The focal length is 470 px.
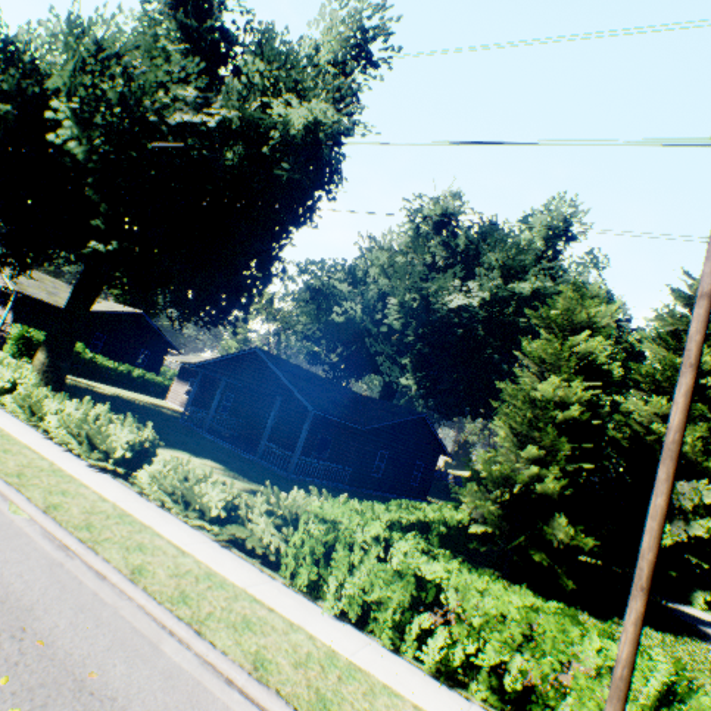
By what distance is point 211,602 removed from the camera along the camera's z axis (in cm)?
764

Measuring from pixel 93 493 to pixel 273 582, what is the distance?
4.62 m

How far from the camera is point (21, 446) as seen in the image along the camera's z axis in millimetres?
11939

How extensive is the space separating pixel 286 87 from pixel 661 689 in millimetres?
22354

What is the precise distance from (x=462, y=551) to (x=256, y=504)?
13.4m

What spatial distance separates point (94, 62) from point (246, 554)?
16.8 m

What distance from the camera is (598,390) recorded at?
22551mm

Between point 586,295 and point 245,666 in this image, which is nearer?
point 245,666

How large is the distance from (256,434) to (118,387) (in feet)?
44.9

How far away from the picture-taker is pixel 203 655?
6322 millimetres

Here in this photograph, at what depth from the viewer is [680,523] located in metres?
33.0

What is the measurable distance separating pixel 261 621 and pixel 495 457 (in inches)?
509

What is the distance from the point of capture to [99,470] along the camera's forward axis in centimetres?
1251

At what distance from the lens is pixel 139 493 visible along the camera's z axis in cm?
1180

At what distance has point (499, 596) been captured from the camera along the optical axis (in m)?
8.12

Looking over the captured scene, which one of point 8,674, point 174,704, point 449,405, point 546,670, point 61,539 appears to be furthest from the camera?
point 449,405

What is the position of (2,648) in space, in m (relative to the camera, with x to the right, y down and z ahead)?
(-3.83, 3.16, 5.05)

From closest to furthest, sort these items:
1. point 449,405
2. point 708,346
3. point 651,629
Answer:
point 651,629, point 708,346, point 449,405

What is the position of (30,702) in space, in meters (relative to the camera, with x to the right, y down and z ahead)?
(-3.13, 3.33, 4.52)

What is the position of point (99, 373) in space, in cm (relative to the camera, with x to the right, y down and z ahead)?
(-2022, 136, 3604)

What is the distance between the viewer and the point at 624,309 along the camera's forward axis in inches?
2344

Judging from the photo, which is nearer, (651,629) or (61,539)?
(61,539)
